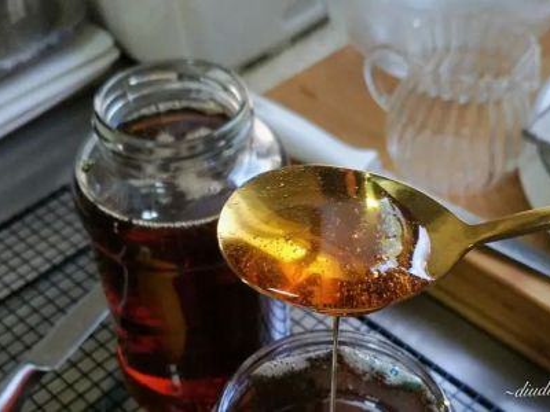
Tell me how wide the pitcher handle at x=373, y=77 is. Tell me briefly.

About 2.1 cm.

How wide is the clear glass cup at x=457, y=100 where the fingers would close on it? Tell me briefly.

Just about 8.8 cm.

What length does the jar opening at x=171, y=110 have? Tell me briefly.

Looks like 6.8 cm.

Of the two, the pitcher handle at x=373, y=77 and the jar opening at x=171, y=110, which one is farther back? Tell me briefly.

Looks like the pitcher handle.

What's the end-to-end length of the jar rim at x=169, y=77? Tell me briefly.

Roughly 6.7 cm at its longest.

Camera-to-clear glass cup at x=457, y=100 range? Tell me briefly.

That's 70.0 cm.

